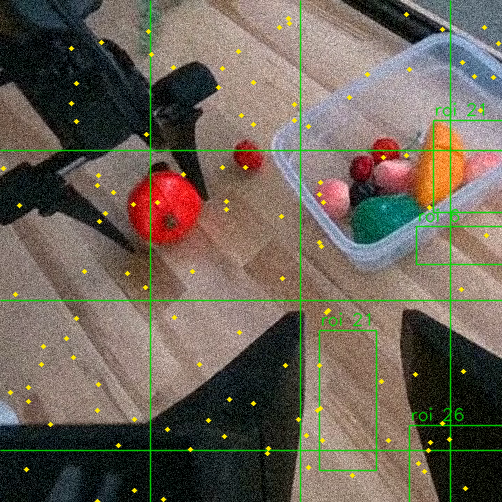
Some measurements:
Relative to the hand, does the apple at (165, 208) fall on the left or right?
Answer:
left
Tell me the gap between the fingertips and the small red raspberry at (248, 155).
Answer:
324 mm
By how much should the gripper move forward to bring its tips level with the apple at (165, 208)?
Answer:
258 mm
